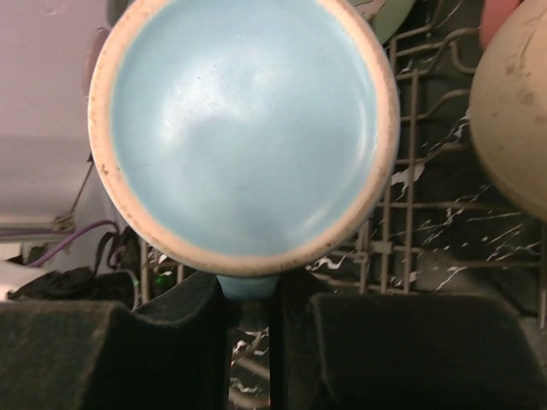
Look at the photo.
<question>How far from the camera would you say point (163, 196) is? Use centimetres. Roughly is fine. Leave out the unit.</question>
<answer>7</answer>
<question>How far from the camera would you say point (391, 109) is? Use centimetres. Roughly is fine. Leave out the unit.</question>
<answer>7</answer>
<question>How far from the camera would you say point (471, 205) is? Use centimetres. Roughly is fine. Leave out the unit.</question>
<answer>20</answer>
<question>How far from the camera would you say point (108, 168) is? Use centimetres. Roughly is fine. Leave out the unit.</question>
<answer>6</answer>
